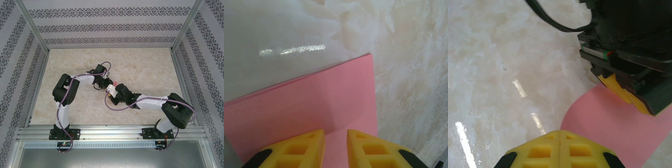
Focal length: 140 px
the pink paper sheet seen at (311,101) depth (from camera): 0.079 m
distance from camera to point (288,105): 0.071 m
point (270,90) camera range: 0.064 m
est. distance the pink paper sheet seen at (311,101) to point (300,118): 0.011 m
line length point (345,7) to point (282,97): 0.060 m
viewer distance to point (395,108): 0.149 m
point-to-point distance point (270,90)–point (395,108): 0.130 m
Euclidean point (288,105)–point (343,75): 0.038 m
